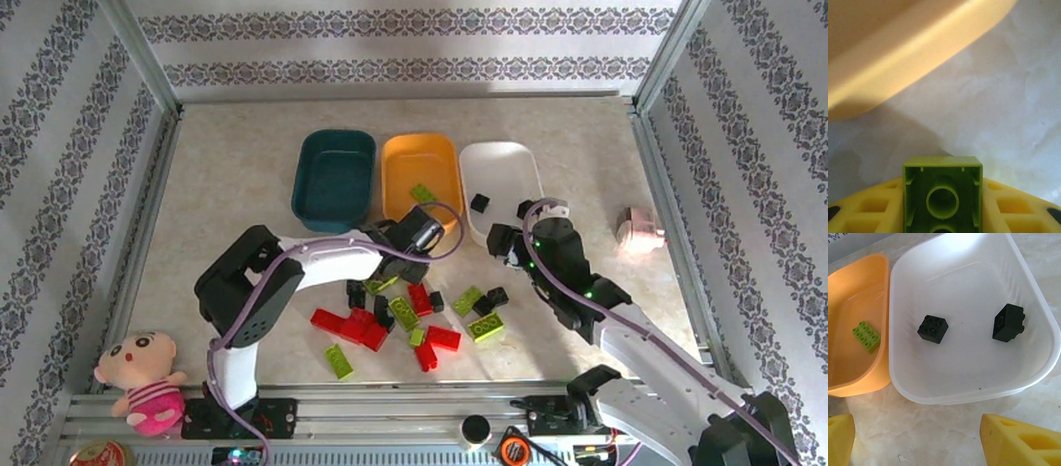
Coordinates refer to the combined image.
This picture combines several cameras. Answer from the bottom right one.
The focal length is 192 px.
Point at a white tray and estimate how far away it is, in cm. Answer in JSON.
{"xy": [1035, 315], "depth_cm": 18.7}
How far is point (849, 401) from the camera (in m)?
0.296
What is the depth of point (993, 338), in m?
0.233
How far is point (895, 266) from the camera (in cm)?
29.0
